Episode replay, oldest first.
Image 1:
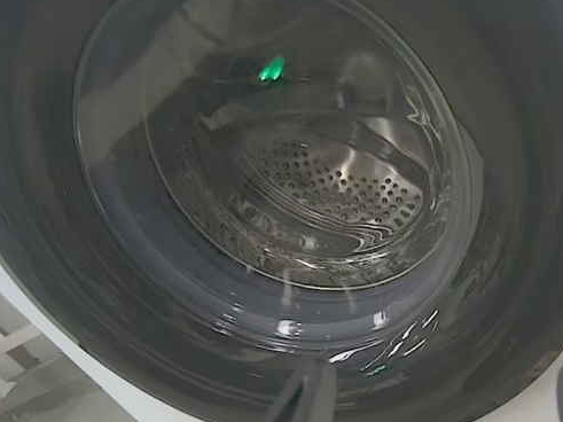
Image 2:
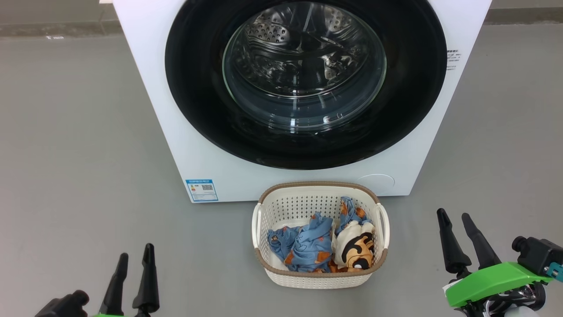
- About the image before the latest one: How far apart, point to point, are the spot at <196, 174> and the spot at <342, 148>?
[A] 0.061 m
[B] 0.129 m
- B
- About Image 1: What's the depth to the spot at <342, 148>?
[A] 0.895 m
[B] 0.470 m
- B
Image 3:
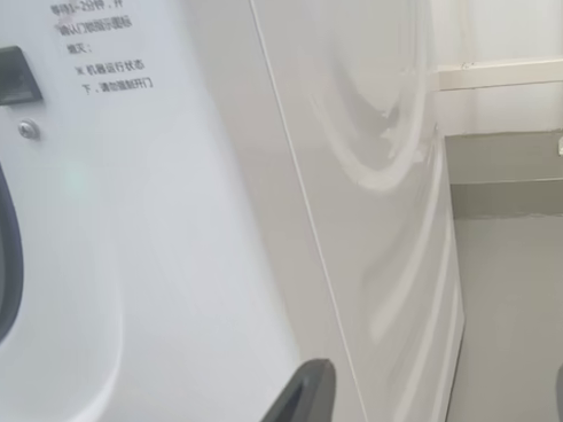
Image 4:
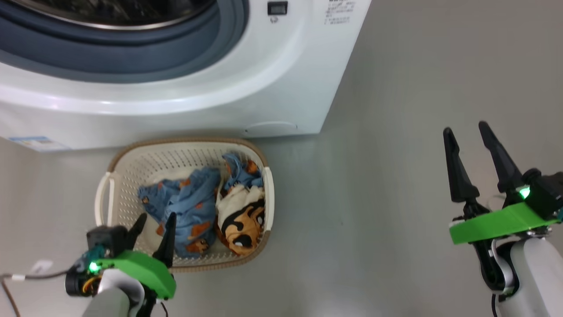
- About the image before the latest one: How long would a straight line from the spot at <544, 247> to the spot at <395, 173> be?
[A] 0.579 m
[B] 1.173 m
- A
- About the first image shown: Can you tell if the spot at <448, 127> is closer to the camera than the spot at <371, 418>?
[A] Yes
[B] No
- A
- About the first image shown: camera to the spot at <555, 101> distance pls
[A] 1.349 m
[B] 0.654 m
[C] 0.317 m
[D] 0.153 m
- C
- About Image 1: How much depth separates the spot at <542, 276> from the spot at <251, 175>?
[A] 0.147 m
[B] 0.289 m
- A
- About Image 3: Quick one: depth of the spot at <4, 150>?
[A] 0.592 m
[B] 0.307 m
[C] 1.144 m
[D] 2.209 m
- B
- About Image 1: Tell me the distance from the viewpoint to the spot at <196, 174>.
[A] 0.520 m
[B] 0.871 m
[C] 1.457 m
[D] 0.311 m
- A
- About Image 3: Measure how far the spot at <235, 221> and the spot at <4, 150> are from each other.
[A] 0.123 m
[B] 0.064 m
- A
